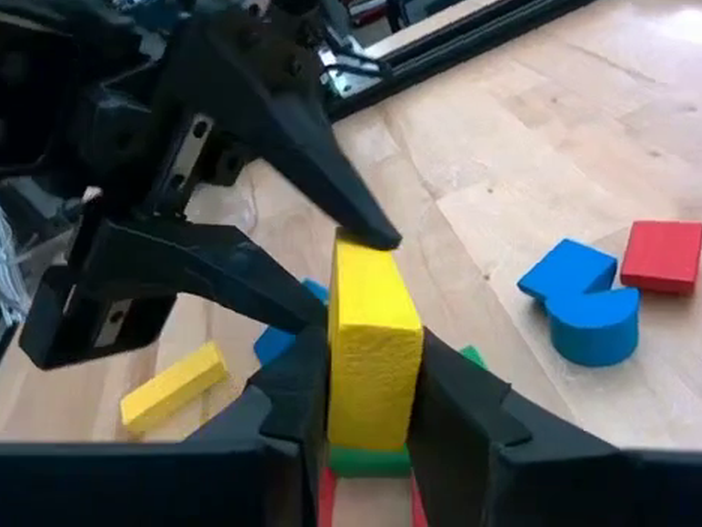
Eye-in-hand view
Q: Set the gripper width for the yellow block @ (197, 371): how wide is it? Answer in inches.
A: 1.0 in, roughly.
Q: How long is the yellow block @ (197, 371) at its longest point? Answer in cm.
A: close to 7.5 cm
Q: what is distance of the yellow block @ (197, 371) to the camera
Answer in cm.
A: I'd say 31.3 cm.
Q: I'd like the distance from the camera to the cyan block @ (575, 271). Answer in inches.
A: 9.5 in from the camera.
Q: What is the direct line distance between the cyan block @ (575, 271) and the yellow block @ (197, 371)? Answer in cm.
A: About 22.8 cm, straight-line.
